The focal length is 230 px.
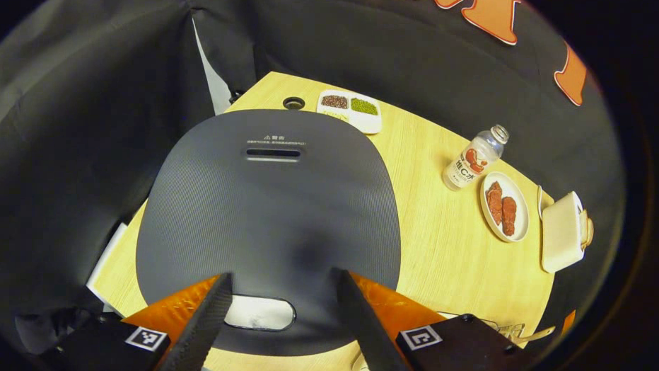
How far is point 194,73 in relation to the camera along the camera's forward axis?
755 mm

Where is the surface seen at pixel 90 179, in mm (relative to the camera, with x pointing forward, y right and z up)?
(428, -771, 30)

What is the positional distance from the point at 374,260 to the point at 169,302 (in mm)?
144

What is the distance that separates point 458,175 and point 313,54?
56.0cm

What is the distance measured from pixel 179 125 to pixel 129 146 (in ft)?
1.062

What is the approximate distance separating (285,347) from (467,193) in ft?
1.626

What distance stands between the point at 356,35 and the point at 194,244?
2.128 ft

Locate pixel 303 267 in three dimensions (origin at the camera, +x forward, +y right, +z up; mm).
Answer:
(153, -17, -67)

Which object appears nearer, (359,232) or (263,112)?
(359,232)

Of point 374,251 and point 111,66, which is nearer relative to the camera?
point 374,251

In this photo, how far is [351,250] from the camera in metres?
0.166

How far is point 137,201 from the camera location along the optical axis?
758mm

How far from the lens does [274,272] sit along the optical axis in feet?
0.482

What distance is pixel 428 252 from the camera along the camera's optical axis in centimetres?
36.1

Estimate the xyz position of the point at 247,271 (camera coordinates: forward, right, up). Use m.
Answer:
(0.143, -0.056, -0.071)

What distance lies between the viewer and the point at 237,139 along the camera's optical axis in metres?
0.198

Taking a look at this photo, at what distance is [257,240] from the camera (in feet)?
0.513

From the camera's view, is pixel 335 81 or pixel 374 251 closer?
pixel 374 251

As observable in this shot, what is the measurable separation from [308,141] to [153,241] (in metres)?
0.172

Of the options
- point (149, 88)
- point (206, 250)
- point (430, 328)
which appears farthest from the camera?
point (149, 88)

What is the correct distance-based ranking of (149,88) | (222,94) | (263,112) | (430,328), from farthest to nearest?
(222,94) > (149,88) > (263,112) > (430,328)

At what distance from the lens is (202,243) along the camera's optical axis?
0.146 metres

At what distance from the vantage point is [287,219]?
0.169m
